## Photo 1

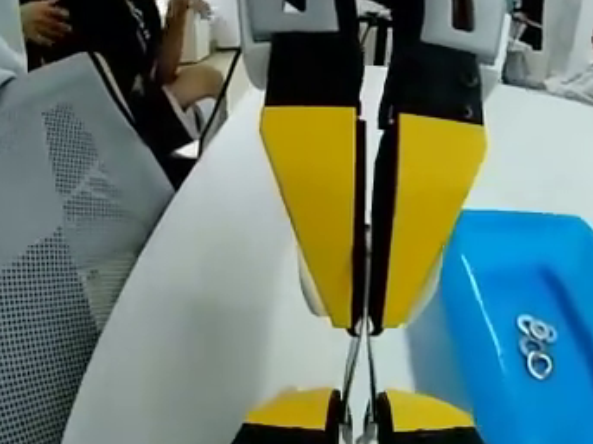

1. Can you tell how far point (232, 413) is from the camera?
173 mm.
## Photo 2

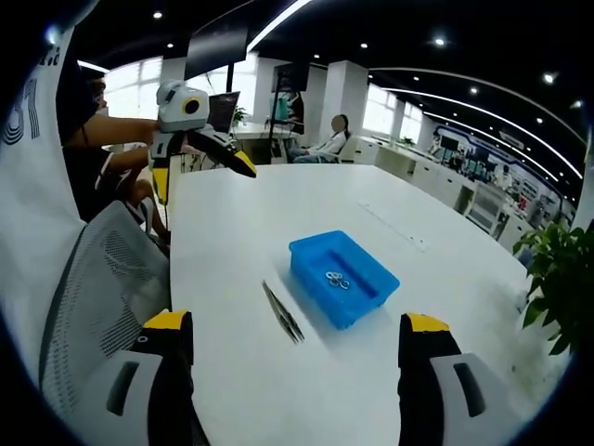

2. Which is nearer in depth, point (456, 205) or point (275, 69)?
Point (275, 69).
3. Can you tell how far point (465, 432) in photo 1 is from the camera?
71 mm.
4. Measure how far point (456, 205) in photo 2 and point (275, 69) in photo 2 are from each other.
2672 mm.
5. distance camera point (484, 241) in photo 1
224 mm.
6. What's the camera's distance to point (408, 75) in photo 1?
78 mm.
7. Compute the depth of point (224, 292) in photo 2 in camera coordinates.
293 mm.
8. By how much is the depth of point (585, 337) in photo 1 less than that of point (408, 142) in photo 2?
4471 mm.
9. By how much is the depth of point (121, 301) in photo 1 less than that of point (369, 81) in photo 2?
3560 mm.
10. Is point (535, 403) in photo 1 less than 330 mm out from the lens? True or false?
True.
